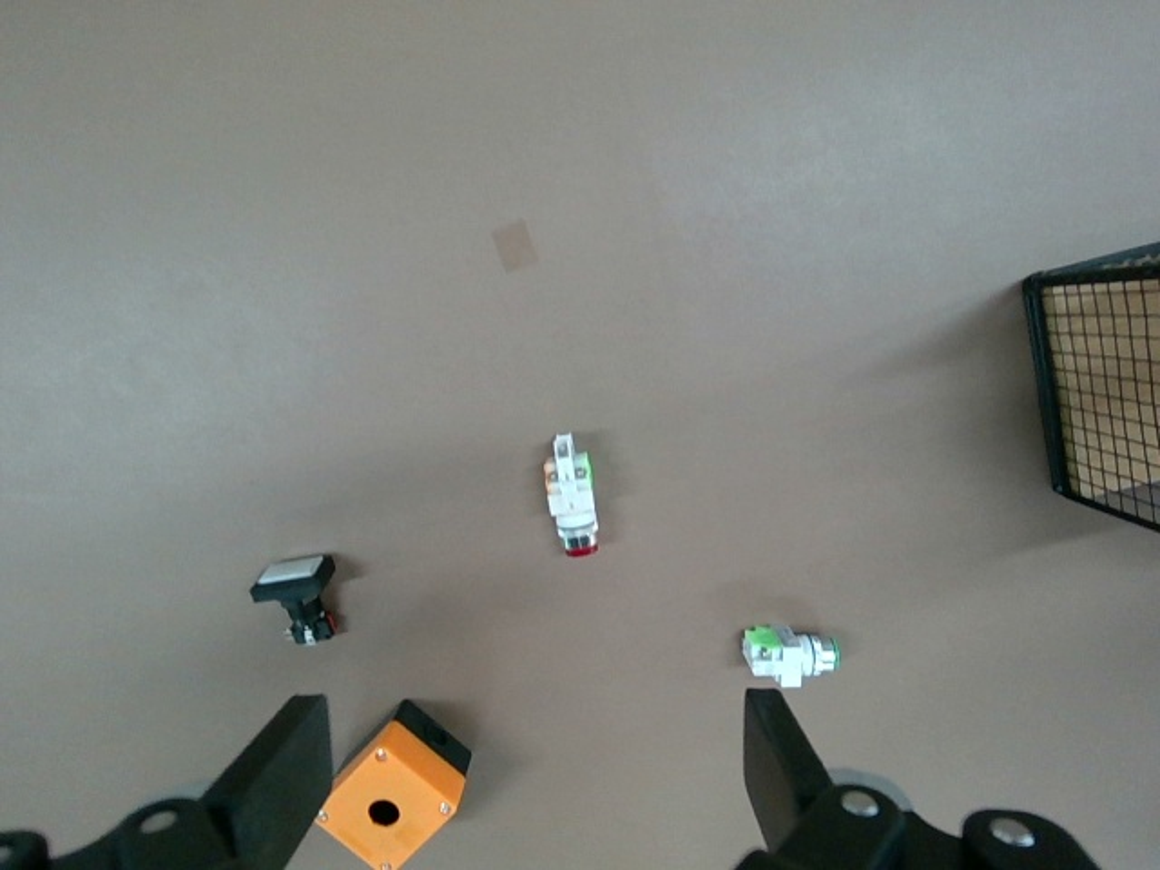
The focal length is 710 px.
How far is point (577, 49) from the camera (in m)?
0.450
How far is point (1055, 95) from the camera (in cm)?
45.2
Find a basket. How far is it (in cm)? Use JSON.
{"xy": [1095, 397], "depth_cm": 44.8}
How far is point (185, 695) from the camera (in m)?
0.539
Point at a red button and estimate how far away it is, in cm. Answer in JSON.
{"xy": [575, 495], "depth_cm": 46.9}
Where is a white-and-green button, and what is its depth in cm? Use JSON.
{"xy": [785, 649], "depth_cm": 49.0}
